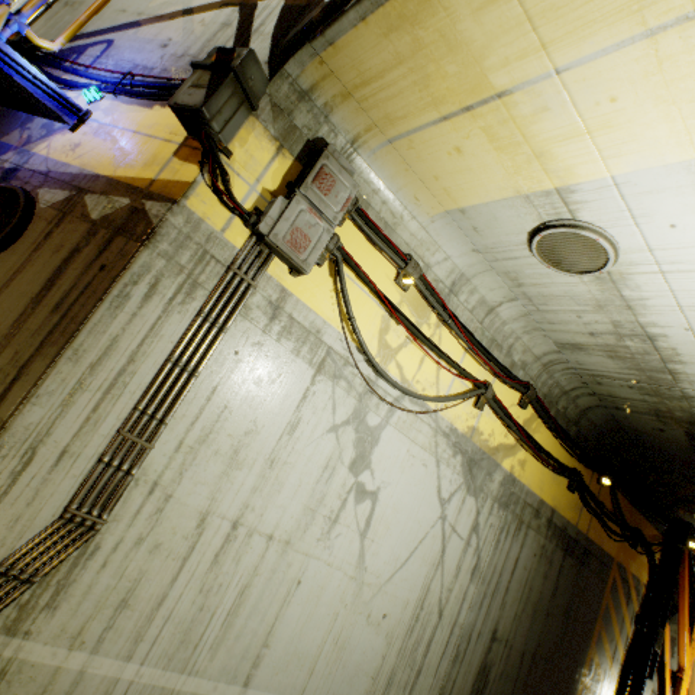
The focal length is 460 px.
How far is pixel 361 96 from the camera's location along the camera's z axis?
13.8 feet

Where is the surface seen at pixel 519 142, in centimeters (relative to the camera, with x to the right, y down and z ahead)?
(146, -176, 389)

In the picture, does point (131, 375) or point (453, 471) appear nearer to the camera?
point (131, 375)

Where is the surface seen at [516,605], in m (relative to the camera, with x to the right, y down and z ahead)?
(2.49, 3.81, 7.28)

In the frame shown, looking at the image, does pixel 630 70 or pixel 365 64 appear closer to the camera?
pixel 630 70

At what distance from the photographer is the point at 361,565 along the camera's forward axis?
532 cm

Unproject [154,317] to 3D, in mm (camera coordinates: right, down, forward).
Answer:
(-1584, -254, 3731)

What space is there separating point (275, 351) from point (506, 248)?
2874mm

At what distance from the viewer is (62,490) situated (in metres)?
3.45

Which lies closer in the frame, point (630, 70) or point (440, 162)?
point (630, 70)

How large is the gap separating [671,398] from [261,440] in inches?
224

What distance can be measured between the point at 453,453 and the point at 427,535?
104 cm

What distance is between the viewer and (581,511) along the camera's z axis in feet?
27.4

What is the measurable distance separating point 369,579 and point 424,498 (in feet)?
3.69

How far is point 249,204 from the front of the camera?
4.15 m

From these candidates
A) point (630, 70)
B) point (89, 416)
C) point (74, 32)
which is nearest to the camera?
point (630, 70)

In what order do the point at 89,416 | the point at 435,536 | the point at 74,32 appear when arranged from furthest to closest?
the point at 435,536, the point at 74,32, the point at 89,416

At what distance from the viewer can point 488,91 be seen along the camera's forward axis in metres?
3.58

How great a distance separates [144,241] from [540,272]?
425cm

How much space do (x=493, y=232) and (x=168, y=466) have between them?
4039 millimetres

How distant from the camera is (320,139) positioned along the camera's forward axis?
4.53m

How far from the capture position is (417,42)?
3.47 metres

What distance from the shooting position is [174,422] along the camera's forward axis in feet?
12.8
